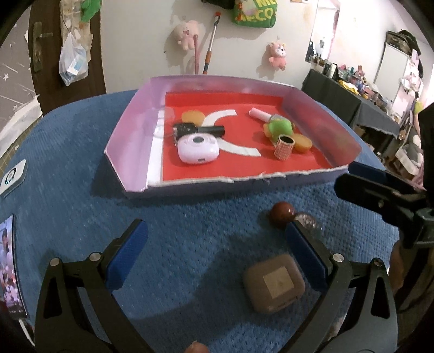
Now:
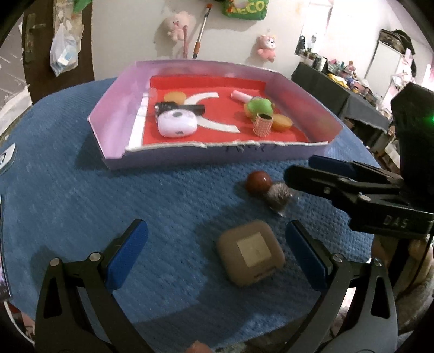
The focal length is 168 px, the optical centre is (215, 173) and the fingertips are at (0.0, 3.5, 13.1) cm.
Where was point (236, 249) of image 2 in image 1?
[262, 281]
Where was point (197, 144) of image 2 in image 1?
[223, 179]
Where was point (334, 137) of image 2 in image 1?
[354, 159]
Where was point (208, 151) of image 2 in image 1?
[234, 184]
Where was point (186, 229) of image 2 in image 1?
[212, 263]
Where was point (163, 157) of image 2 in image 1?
[187, 190]
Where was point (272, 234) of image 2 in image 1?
[295, 266]
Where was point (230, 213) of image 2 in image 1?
[255, 246]
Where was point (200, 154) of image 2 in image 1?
[226, 187]
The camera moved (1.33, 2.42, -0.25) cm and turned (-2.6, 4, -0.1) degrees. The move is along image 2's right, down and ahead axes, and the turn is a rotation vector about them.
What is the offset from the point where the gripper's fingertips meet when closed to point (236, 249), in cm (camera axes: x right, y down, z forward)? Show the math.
Same point in image 1: (262, 281)
Lens distortion: too large to triangulate
Depth by eye ≈ 11.6 cm
Right of the camera ≈ 1.6 cm
Down from the camera ≈ 5.6 cm
From the fingertips = (right, down, depth) − fingertips = (1.6, 5.6, 11.6) − (0.0, 3.5, 13.1) = (1.6, 2.1, -1.5) cm
Between the fingers? maybe
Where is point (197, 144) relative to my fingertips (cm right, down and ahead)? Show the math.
Same point in image 1: (223, 179)
Lens distortion: small
With the camera's turn undone = (223, 179) rotated by (2.6, -4, 0.1) degrees = (211, 171)
Parallax in y = 171 − 144 = 27 px
Pixels from centre = 171 − 173 = -2 px
Depth = (focal length × move down − pixels from centre × move ahead) / parallax = (168 × 2.42 − (-2) × (-0.25)) / 27 = (406.56 − 0.5) / 27 = 406.06 / 27 = 15.0 cm
Right of the camera = (x − centre x) × depth / focal length = (197 − 215) × 15.0 / 168 = -1.6 cm
Down from the camera = (y − centre y) × depth / focal length = (144 − 173) × 15.0 / 168 = -2.6 cm
From the fingertips = (right, down, depth) − fingertips = (-1.6, -2.6, 15.0) − (0.0, 3.5, 13.1) = (-1.6, -6.1, 1.9) cm
Between the fingers? no
